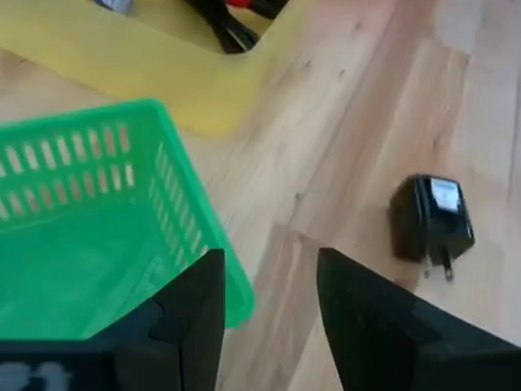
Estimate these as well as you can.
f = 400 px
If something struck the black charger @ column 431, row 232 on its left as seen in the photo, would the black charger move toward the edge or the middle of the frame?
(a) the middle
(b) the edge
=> (b) the edge
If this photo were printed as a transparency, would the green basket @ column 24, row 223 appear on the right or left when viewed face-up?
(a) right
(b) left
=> (b) left
